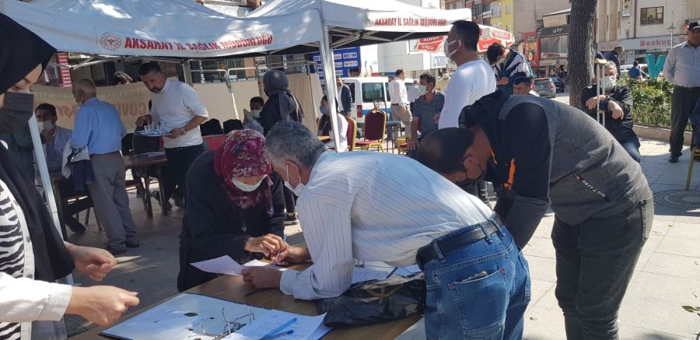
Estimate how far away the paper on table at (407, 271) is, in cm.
227.3
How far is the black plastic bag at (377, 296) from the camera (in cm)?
184.6
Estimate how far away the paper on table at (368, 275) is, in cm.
216.6
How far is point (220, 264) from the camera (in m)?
2.346
